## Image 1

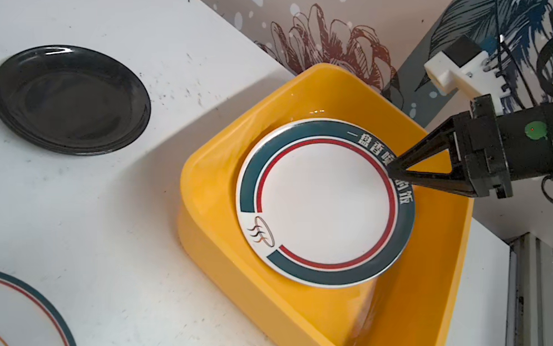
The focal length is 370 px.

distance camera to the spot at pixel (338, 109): 55.9 centimetres
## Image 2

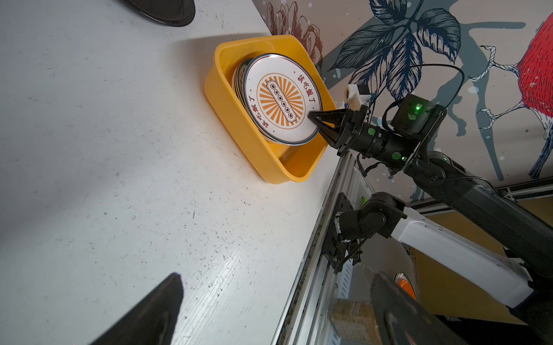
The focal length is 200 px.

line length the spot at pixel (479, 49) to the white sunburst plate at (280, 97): 47.0 centimetres
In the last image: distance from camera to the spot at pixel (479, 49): 44.3 centimetres
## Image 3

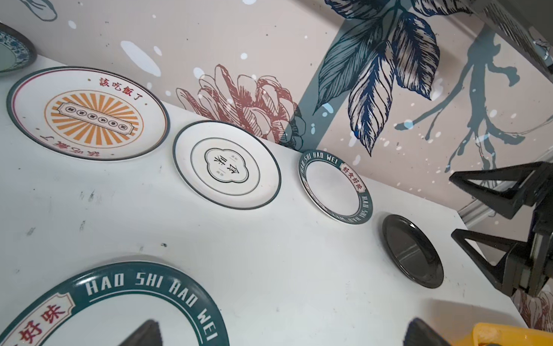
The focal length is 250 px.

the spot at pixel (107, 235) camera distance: 28.1 centimetres
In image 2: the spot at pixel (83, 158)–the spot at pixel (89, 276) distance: 10.9 centimetres
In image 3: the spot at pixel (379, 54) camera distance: 46.3 centimetres
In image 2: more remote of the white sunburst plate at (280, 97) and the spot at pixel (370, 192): the spot at pixel (370, 192)
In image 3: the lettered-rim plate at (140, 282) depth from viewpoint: 25.7 centimetres
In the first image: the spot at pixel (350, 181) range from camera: 42.4 centimetres
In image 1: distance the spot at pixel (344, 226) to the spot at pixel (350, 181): 5.0 centimetres
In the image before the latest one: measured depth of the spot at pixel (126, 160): 23.1 centimetres
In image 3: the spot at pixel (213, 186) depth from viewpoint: 38.6 centimetres
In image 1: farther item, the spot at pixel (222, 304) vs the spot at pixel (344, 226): the spot at pixel (344, 226)
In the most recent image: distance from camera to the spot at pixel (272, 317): 30.4 centimetres
